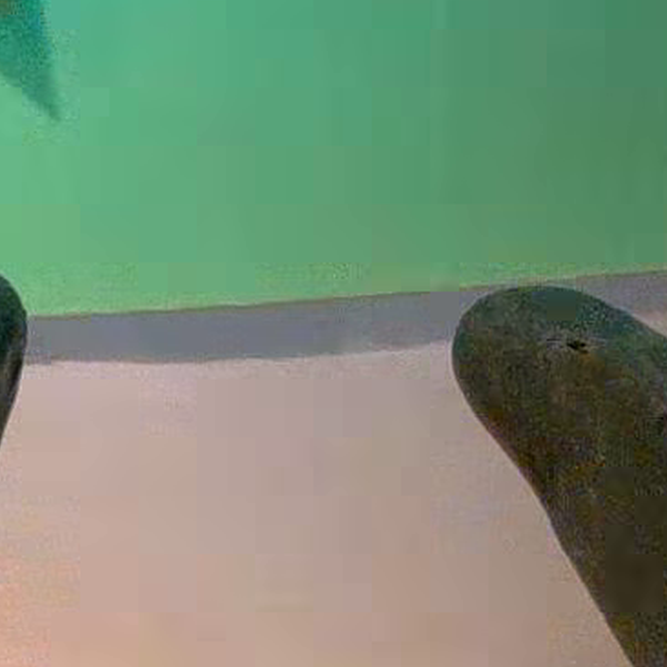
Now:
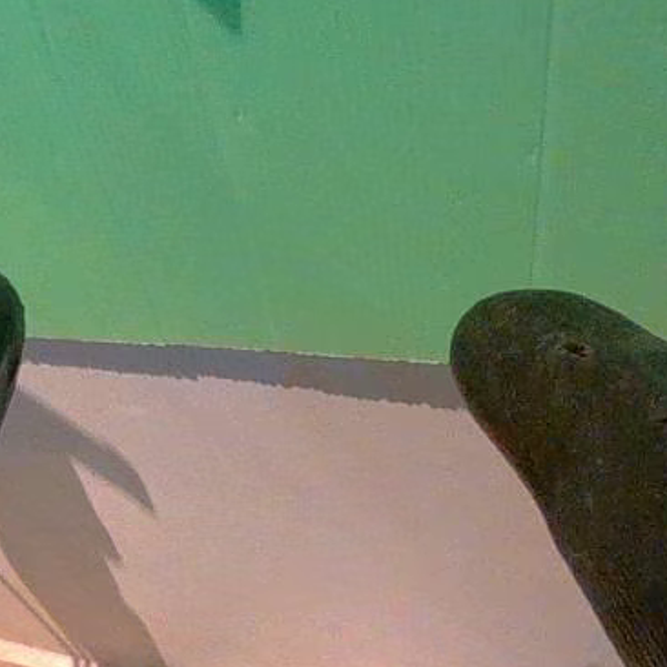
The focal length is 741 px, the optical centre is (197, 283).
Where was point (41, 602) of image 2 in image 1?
out of view
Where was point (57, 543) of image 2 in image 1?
out of view
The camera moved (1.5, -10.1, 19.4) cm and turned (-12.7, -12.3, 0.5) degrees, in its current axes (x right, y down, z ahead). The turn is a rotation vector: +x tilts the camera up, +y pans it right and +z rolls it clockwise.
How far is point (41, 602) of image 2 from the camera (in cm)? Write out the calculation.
Same point in image 1: out of view, so can't triangulate
Depth by eye ≈ 60.0 cm
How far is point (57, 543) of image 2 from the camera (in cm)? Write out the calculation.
Same point in image 1: out of view, so can't triangulate
Depth by eye ≈ 47.9 cm
